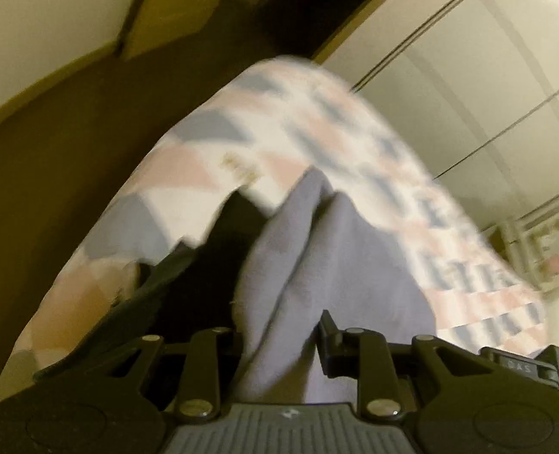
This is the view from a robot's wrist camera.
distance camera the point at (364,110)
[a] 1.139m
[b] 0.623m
a

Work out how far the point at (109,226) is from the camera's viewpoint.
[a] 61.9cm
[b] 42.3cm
b

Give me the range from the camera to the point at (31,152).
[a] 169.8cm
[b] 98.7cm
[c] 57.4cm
b

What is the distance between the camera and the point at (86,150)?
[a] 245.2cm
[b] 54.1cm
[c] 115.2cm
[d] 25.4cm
c

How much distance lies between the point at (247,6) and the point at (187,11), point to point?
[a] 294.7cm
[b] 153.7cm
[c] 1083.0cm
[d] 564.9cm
b

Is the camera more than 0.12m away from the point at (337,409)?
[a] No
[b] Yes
a

